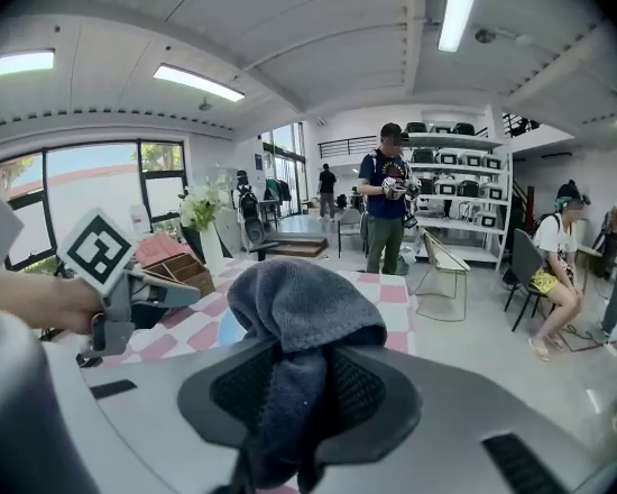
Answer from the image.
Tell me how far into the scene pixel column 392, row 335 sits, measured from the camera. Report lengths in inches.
The depth is 10 inches.
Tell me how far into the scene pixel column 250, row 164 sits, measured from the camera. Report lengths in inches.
The depth is 168 inches.
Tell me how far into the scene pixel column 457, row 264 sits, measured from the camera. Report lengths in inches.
The depth is 42 inches.
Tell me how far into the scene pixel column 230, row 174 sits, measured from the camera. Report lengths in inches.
The depth is 129 inches.
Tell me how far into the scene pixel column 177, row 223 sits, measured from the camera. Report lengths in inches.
The depth is 118 inches.
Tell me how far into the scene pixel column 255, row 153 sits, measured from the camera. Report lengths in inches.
The depth is 172 inches.
